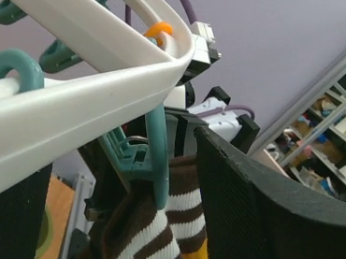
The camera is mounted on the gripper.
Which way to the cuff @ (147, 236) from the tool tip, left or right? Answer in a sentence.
To center on the cuff @ (147, 236), the arm must translate right.
